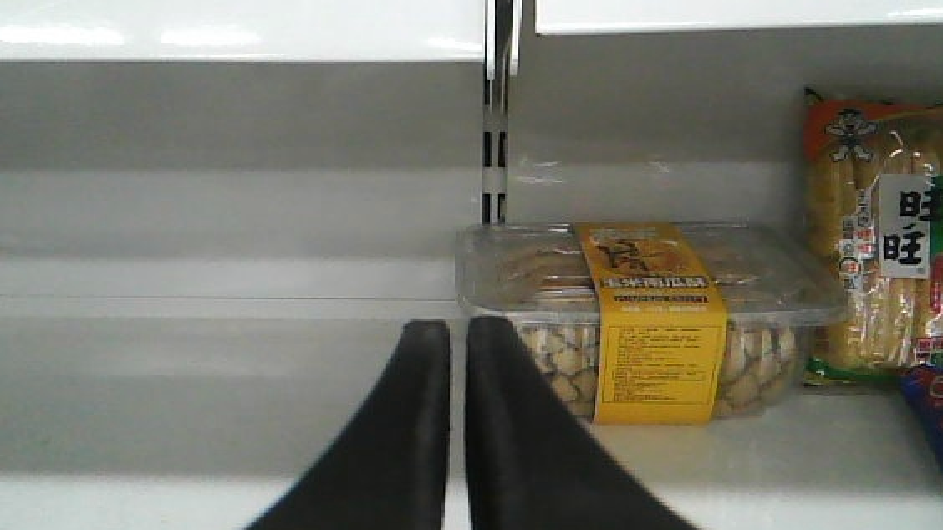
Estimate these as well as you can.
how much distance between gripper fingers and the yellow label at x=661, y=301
roughly 38.8 centimetres
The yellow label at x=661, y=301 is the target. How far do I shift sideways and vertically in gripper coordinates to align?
right: 12.7 centimetres; down: 17.4 centimetres
